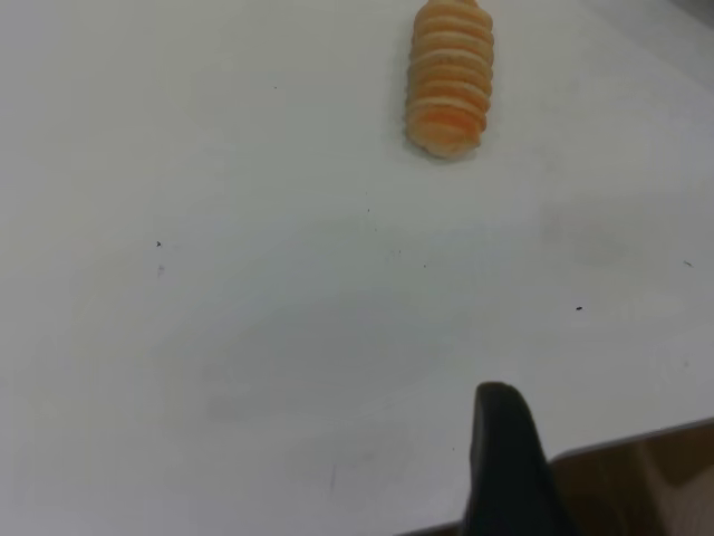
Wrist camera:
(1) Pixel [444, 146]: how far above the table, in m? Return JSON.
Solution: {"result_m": 0.021}
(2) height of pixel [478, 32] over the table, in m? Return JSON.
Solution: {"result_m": 0.036}
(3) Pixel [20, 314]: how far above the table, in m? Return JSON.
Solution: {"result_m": 0.000}
